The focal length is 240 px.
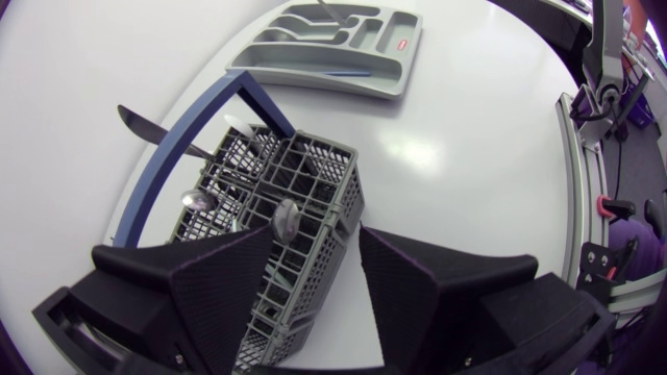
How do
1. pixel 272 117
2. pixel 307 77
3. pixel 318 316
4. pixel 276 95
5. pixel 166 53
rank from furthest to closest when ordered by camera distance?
1. pixel 166 53
2. pixel 276 95
3. pixel 307 77
4. pixel 318 316
5. pixel 272 117

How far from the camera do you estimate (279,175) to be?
20.3 centimetres

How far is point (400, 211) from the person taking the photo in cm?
27.9

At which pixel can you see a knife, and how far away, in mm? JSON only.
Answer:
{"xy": [147, 125], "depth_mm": 163}

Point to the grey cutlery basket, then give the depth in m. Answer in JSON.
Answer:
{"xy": [344, 193], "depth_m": 0.183}

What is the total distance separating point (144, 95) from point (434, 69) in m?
0.675

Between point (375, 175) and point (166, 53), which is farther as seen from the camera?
point (166, 53)

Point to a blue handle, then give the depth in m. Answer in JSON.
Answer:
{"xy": [178, 147], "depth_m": 0.113}

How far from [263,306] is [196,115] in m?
0.142

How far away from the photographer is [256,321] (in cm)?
15.1

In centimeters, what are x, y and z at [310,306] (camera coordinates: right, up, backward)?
(-1.3, -13.2, -20.1)

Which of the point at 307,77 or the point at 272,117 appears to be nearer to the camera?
the point at 272,117

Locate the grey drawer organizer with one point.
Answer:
(401, 52)

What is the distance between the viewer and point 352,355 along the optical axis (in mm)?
210

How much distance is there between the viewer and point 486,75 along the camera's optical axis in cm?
34.1

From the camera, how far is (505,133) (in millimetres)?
284

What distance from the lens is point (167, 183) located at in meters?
0.406

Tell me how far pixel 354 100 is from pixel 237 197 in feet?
0.851

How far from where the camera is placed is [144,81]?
448 mm

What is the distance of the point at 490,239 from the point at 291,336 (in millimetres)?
252

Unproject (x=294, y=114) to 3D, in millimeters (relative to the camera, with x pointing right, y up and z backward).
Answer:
(-50, 97, -398)
